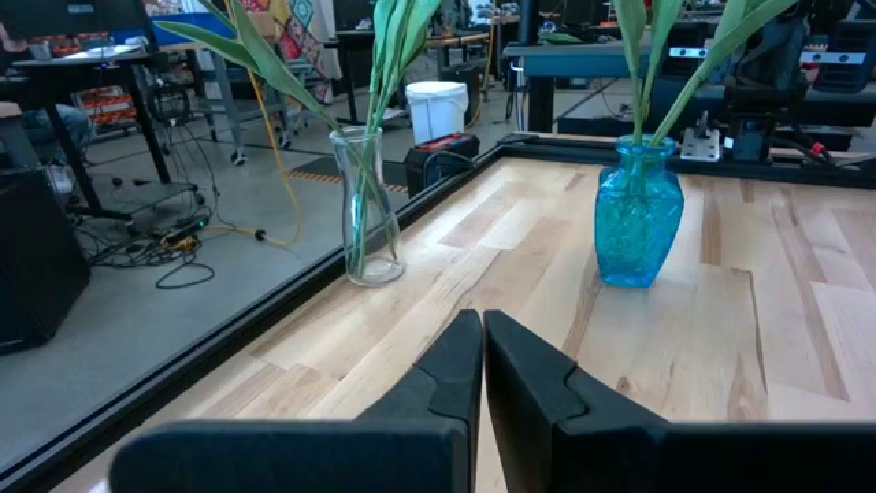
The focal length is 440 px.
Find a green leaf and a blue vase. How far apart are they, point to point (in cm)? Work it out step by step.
Green leaf: at (226, 47), depth ≈ 28.4 cm
Blue vase: at (639, 199), depth ≈ 35.8 cm
Offset in the image plane ≈ 31.3 cm
Depth offset = 35.8 − 28.4 = 7.4 cm
Straight-line distance = √(offset in the image plane² + depth offset²) = √(31.3² + 7.4²) = 32.2 cm
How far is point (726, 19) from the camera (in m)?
0.324
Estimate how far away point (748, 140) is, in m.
0.612
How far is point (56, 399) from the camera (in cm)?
147.3
